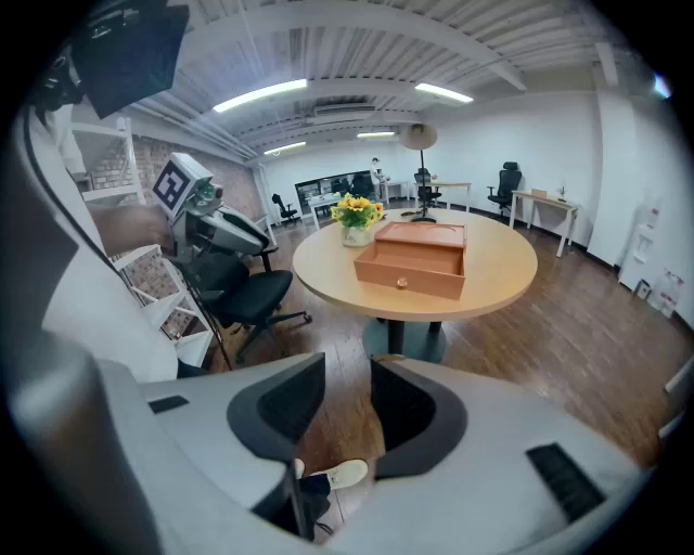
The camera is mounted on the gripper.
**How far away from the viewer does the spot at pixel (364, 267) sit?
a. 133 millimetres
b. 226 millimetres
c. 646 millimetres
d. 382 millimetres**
d.

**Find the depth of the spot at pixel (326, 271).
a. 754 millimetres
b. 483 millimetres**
b.

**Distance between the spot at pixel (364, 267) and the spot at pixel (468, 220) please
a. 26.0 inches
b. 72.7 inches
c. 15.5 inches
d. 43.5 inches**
a.

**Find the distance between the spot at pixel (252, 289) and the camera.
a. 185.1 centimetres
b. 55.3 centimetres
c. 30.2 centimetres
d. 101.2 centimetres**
d.

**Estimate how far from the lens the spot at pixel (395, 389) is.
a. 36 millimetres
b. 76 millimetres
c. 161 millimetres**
b.

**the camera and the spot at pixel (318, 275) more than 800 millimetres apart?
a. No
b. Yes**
a.

